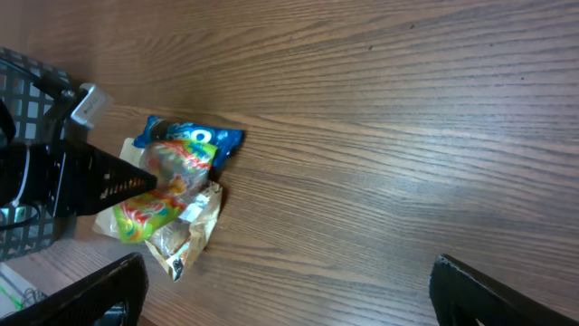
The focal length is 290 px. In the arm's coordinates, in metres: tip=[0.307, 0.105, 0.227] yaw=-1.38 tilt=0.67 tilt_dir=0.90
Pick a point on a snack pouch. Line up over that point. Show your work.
Snack pouch: at (177, 159)
Spot straight below the gripper: (392, 207)
Gap right in the image ≈ -0.255 m
Gap up in the image ≈ 0.053 m
Image right, in the arm's axes = (cos(yaw), sin(yaw)) = (cos(-1.38), sin(-1.38)) = (0.190, -0.982)
Image up, in the arm's axes = (-sin(yaw), cos(yaw)) = (0.982, 0.190)
Move = gap right × image right + gap up × image up = -0.255 × (0.190, -0.982) + 0.053 × (0.982, 0.190) = (0.004, 0.260) m
Goal = tip + move = (0.307, 0.105) + (0.004, 0.260) = (0.311, 0.365) m
Distance to move = √(0.004² + 0.260²) = 0.260 m
Already lined up (within 0.02 m)? 0.260 ≥ 0.02, so no
